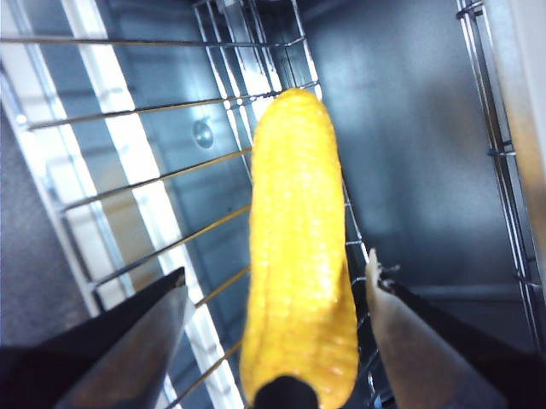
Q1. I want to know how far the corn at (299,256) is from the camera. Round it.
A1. 5 in.

